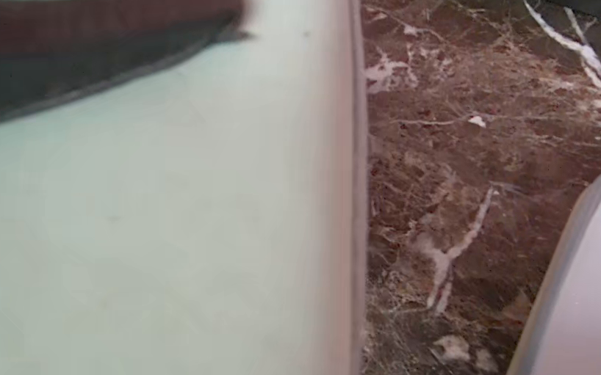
- the point at (110, 277) range from camera (meters): 0.061
- the point at (15, 75) depth (from camera) (meters): 0.070
- the point at (123, 346) camera depth (meters): 0.056
- Distance (the point at (123, 346), the point at (73, 41)) (meters): 0.043
- point-to-point distance the point at (434, 232)–the point at (110, 277) (meters): 0.220
- distance the point at (483, 1) to the point at (153, 66) (meters): 0.296
- front-most of the point at (434, 232), the point at (483, 1): point at (434, 232)
